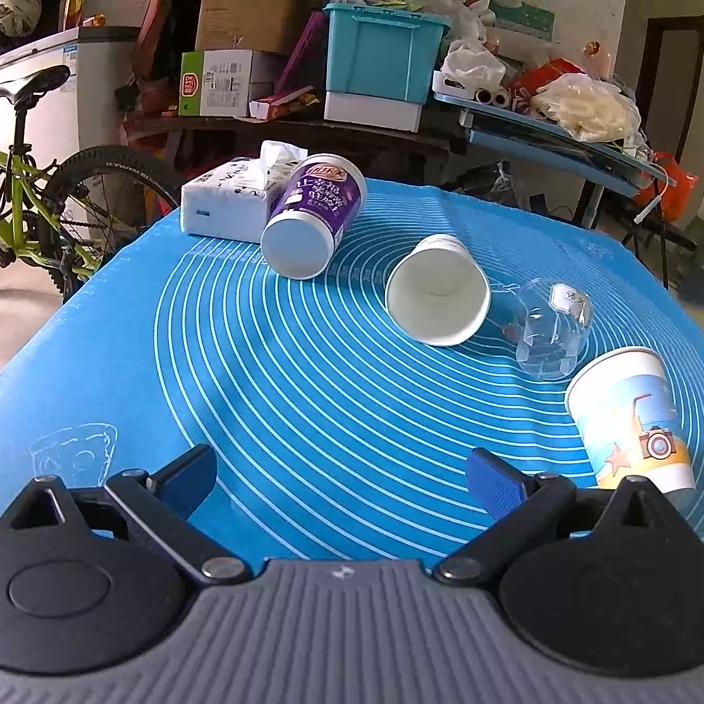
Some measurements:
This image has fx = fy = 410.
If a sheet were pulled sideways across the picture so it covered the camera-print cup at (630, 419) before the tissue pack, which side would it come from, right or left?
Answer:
right
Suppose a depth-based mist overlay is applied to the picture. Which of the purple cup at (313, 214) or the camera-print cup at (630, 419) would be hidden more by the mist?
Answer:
the purple cup
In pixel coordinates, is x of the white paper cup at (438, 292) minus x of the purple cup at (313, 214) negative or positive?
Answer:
positive
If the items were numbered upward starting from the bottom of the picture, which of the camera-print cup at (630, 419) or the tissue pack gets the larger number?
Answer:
the tissue pack
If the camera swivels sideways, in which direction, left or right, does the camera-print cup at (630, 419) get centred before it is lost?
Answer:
right
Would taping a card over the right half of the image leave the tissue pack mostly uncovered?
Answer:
yes
